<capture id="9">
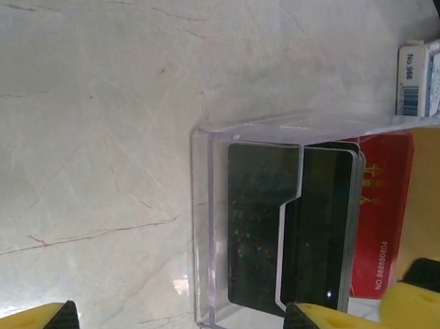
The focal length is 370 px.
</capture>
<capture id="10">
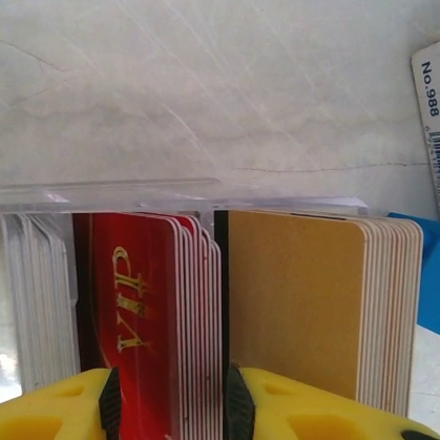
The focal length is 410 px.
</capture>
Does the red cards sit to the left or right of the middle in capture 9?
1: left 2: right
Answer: 2
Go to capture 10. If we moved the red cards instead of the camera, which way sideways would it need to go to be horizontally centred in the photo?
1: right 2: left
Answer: 1
